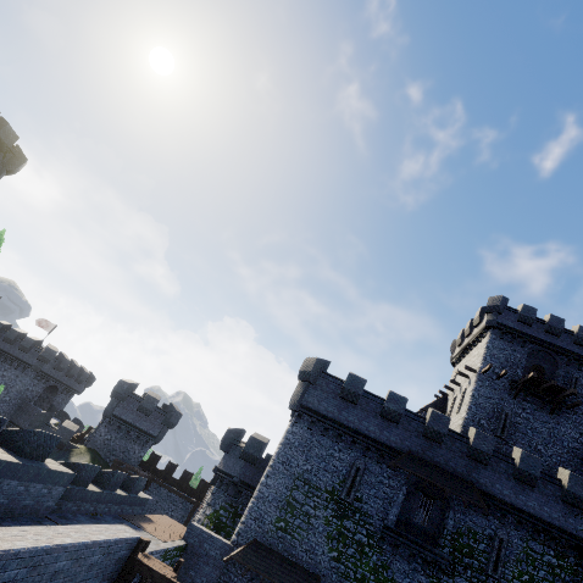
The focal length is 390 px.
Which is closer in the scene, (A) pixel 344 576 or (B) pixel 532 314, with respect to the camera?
(A) pixel 344 576

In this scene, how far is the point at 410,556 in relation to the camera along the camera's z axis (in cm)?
2116

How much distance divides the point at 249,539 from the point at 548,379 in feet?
91.5

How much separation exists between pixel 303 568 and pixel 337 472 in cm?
569

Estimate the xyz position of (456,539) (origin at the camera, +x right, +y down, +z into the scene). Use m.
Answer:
(9.99, 15.01, 21.69)

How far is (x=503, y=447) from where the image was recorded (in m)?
29.5

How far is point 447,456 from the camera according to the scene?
2382cm

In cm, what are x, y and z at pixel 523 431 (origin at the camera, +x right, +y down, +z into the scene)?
(1909, 1156, 3004)

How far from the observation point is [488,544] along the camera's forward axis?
2147 centimetres

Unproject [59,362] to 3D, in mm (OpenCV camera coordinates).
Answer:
(-29507, 9492, 50889)

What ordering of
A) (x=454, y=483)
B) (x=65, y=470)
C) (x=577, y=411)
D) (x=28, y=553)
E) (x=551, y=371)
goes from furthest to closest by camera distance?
(x=551, y=371) > (x=577, y=411) > (x=454, y=483) > (x=65, y=470) > (x=28, y=553)

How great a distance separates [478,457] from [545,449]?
1050cm

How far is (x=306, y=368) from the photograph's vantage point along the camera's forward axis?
88.9 ft

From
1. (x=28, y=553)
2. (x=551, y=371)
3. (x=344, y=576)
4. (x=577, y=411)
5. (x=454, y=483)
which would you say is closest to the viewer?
(x=28, y=553)

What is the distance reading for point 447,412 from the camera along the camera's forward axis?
36933 mm

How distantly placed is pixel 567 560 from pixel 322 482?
49.5 ft

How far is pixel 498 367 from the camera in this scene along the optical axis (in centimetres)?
3295

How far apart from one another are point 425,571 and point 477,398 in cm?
1525

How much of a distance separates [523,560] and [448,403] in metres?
17.9

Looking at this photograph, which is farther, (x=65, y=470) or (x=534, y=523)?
(x=534, y=523)

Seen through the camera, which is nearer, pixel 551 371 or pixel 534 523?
pixel 534 523

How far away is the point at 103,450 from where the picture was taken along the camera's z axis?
3651 cm

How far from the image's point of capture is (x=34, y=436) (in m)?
13.5
